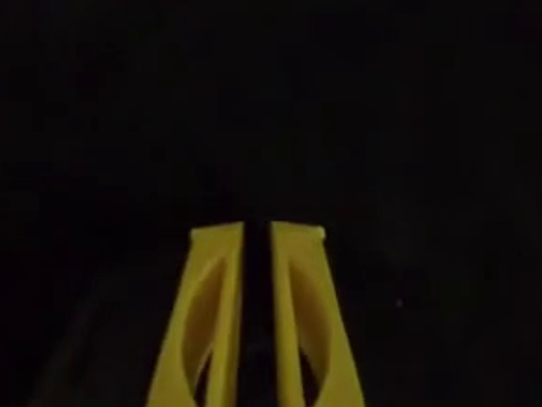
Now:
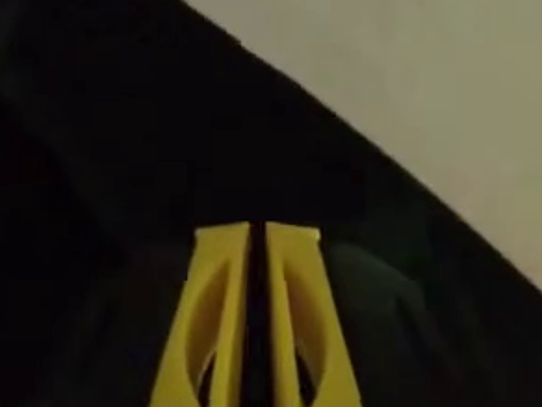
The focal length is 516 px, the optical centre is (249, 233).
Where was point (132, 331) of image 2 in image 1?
on the gripper
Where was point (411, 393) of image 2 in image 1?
on the gripper
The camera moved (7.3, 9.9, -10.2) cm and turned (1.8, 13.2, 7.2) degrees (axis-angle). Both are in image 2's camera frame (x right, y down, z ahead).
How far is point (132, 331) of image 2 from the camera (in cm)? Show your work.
In image 1: it moves with the camera, so can't triangulate
Depth ≈ 8.8 cm
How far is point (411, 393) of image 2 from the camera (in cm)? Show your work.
In image 1: it moves with the camera, so can't triangulate
Depth ≈ 7.7 cm
